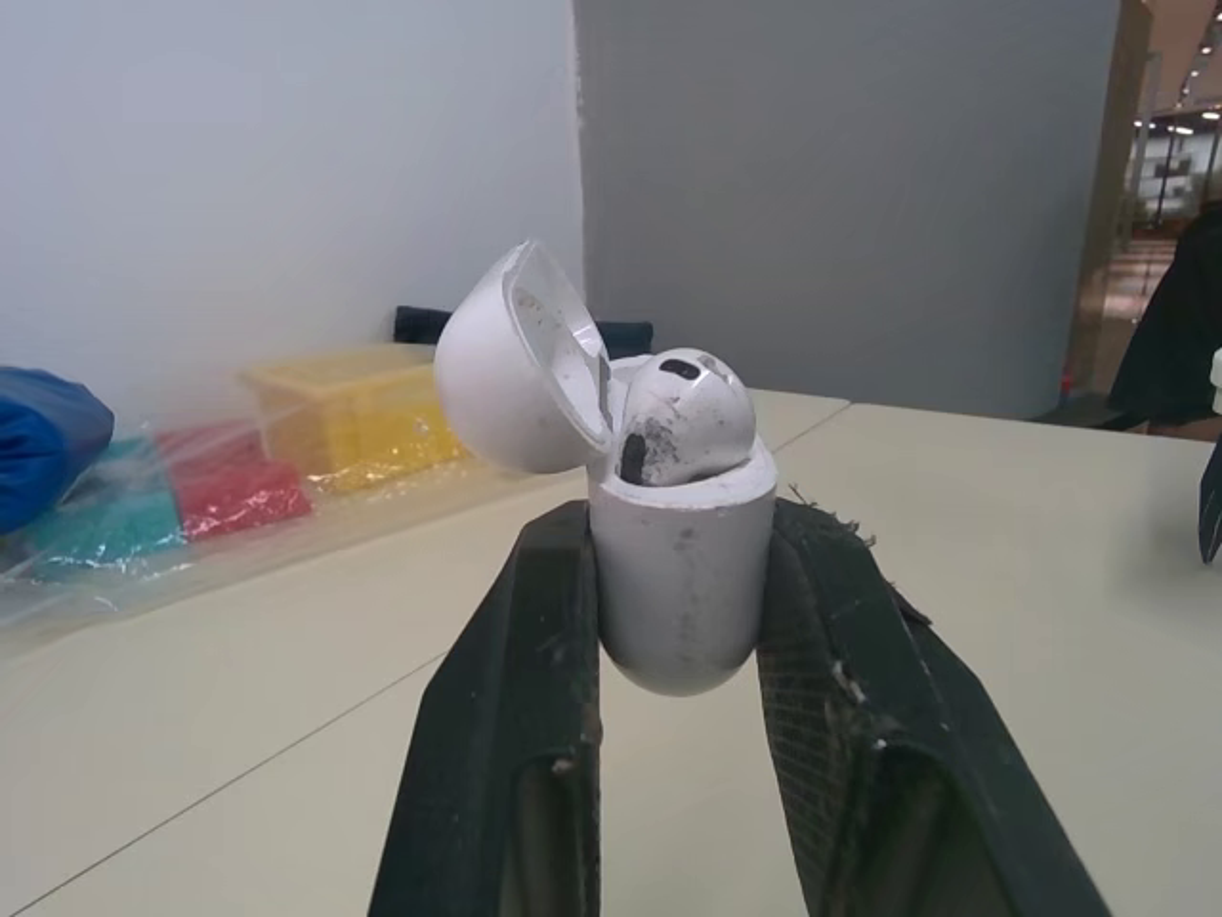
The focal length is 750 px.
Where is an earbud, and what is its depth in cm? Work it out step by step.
Position in the image: (690, 415)
Edge pixels: (687, 350), (687, 482)
Span in pixels = 482 - 350 = 132 px
Physical span ≈ 1.4 cm
Distance = focal length × physical span / span in pixels = 750 × 1.4 / 132 = 8.0 cm
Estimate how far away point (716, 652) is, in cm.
8.0
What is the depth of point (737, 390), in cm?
7.9
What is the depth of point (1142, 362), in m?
0.83
